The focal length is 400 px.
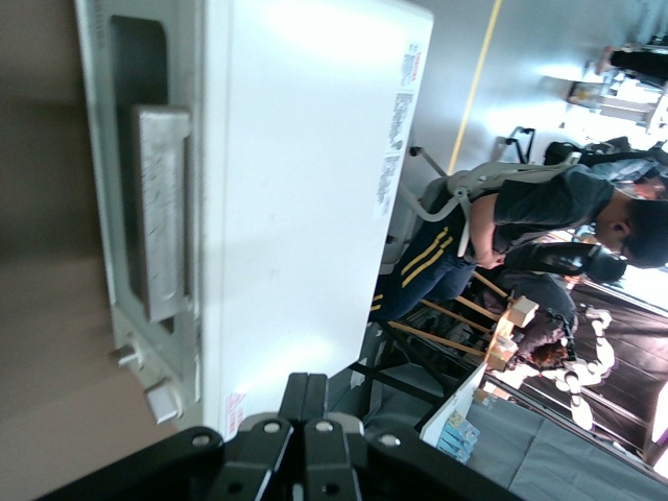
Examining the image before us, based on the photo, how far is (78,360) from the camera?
434 millimetres

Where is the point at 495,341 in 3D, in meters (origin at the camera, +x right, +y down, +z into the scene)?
(0.953, 0.552, 2.439)

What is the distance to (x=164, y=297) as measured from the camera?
0.257 m

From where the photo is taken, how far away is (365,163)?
0.326m

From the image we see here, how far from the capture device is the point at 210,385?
0.301 meters

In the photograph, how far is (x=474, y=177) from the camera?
1632 millimetres

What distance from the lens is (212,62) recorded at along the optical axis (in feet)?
0.662

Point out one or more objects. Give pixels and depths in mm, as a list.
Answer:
- door (102, 168): 342 mm

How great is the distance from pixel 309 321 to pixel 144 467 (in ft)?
0.880

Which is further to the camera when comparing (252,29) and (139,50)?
(139,50)

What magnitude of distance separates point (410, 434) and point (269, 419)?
0.038 m

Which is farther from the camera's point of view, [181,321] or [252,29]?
[181,321]

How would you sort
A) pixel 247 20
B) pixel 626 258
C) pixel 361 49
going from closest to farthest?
1. pixel 247 20
2. pixel 361 49
3. pixel 626 258

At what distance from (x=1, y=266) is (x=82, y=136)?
0.134m

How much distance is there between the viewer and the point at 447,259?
1.726 metres

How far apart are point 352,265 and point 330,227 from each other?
0.061m

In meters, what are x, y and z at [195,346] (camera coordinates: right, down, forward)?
(-0.101, 0.067, 0.284)

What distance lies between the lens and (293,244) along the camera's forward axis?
11.81 inches
